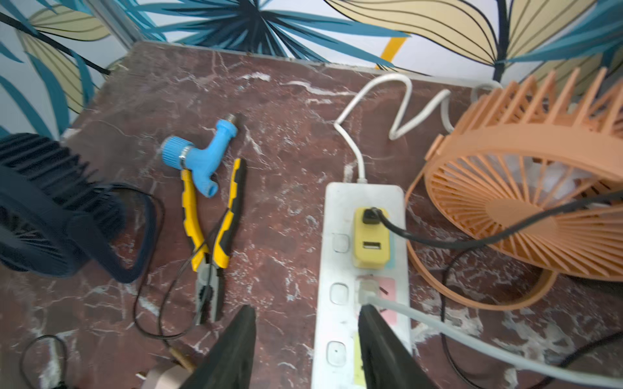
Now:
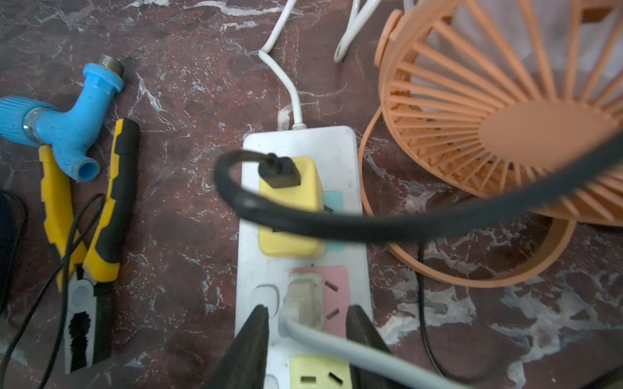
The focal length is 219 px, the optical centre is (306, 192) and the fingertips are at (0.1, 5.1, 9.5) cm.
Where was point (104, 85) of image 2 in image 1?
[228, 134]
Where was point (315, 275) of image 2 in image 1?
[374, 281]
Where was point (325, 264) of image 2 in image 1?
[381, 275]
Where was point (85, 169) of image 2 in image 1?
[212, 188]
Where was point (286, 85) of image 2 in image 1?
[352, 149]
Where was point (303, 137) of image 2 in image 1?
[369, 190]
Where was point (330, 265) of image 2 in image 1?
[384, 276]
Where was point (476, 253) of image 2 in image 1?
[484, 286]
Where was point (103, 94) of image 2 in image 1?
[226, 139]
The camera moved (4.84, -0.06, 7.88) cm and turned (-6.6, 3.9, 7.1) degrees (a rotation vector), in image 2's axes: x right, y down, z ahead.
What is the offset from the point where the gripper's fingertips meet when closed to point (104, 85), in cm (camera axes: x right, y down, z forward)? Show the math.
Match in image 1: (228, 134)
Lens distortion: small
With the camera's turn undone = (228, 134) rotated by (6.6, -3.9, -7.1) degrees = (199, 116)
Shift in x = 199 - 104 = 95 px
Pixels from centre = 199 - 306 = -107 px
Depth = (focal length * move right - pixels from centre * move ahead) / shift = (219 * 4.84 - (-107) * 7.88) / 95 = (1059.96 - (-843.16)) / 95 = 1903.12 / 95 = 20.0 cm
Right of the camera: about -18.5 cm
Down from the camera: about -9.1 cm
From the fingertips = (right, down, depth) - fingertips = (-18.5, -9.1, 20.0) - (0.1, 5.1, 9.5) = (-18.6, -14.2, 10.5) cm
Between the fingers? no
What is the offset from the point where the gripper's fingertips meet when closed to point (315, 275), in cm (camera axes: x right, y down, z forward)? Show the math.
Match in image 1: (374, 281)
Lens distortion: small
With the camera's turn undone = (374, 281) rotated by (6.6, -3.9, -7.1) degrees = (364, 244)
Shift in x = 364 - 315 = 49 px
Pixels from centre = 364 - 306 = 58 px
Depth = (focal length * move right - pixels from centre * move ahead) / shift = (219 * 4.84 - 58 * 7.88) / 49 = (1059.96 - 457.04) / 49 = 602.92 / 49 = 12.3 cm
Right of the camera: about 0.5 cm
Down from the camera: about 4.4 cm
From the fingertips = (right, down, depth) - fingertips = (0.5, 4.4, 12.3) - (0.1, 5.1, 9.5) = (0.4, -0.7, 2.8) cm
Between the fingers? no
